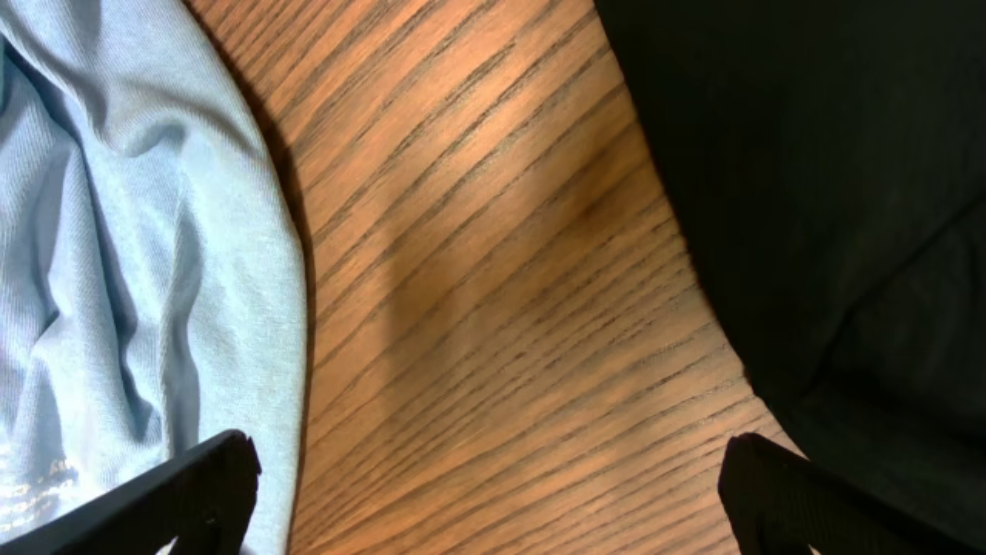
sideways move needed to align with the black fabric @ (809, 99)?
3.2 inches right
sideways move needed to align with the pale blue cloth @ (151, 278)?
4.5 inches left
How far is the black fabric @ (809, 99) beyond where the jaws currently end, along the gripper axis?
2.5 inches
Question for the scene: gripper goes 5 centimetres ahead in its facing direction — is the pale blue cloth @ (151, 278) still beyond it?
yes
